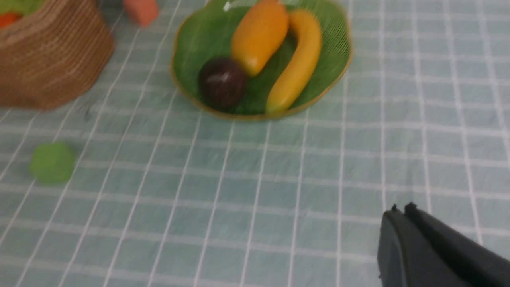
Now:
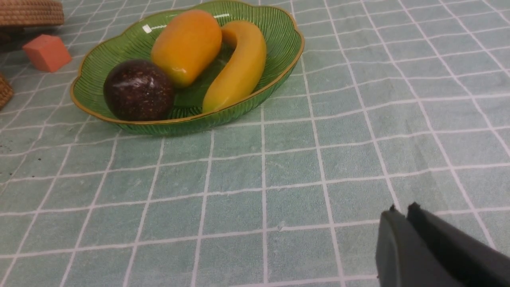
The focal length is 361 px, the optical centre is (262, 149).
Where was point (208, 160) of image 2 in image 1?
[264, 148]
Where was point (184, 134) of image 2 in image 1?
[247, 121]
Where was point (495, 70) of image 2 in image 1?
[491, 106]
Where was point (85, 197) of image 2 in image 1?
[179, 161]
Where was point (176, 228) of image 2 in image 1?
[241, 197]
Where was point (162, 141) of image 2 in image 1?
[233, 124]
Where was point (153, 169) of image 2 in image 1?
[225, 147]
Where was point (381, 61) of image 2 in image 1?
[408, 76]
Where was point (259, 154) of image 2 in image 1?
[300, 151]
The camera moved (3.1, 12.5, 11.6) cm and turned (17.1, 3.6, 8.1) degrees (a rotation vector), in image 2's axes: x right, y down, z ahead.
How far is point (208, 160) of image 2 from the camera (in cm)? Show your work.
Same point in image 1: (264, 148)
Lens distortion: small
Without the rotation = (264, 148) rotated by (-17.1, -3.6, -8.1) degrees = (249, 260)
Shift in y = 260 - 160 = 100 px
Pixels from centre = 260 - 149 = 111 px
Depth = (focal length * move down - pixels from centre * move ahead) / shift = (361 * 12.5 - 111 * 11.6) / 100 = (4512.5 - 1287.6) / 100 = 3224.9 / 100 = 32.2 cm
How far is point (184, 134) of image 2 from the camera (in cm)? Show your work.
Same point in image 1: (247, 121)
Lens distortion: small
Without the rotation = (247, 121) rotated by (-17.1, -3.6, -8.1) degrees = (227, 234)
Shift in y = 234 - 134 = 100 px
Pixels from centre = 234 - 149 = 85 px
Depth = (focal length * move down - pixels from centre * move ahead) / shift = (361 * 12.5 - 85 * 11.6) / 100 = (4512.5 - 986) / 100 = 3526.5 / 100 = 35.3 cm
